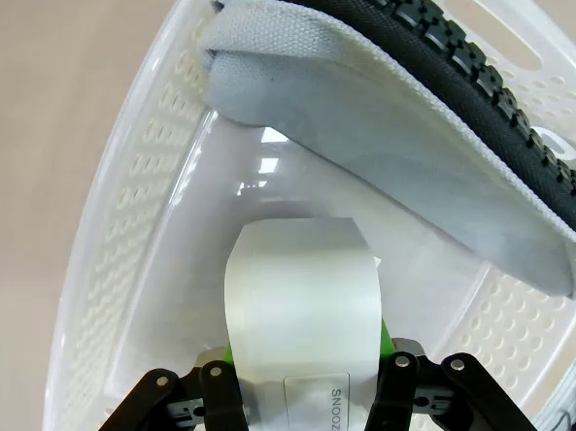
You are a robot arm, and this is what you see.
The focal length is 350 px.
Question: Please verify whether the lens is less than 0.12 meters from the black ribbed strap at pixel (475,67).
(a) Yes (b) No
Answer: (a) Yes

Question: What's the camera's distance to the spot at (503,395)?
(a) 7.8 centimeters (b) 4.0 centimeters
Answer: (a) 7.8 centimeters

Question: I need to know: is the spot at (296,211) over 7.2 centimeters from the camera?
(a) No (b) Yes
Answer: (b) Yes

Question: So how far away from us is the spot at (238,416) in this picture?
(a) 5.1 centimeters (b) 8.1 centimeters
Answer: (b) 8.1 centimeters

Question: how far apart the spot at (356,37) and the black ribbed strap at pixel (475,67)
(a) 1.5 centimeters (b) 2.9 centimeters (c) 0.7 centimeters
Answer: (b) 2.9 centimeters

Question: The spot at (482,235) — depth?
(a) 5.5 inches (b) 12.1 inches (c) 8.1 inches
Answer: (a) 5.5 inches

